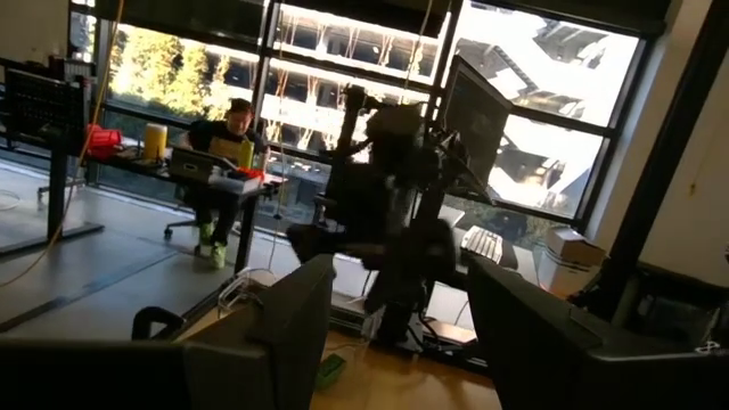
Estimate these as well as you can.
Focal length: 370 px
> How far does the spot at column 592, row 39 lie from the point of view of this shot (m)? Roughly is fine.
3.15
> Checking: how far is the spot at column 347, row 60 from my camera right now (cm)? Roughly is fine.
333
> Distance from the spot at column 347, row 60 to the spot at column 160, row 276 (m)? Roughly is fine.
2.33
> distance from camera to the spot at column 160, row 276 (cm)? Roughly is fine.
247
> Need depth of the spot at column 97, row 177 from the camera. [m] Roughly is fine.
3.61
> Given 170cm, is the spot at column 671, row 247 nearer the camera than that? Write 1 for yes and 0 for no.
0
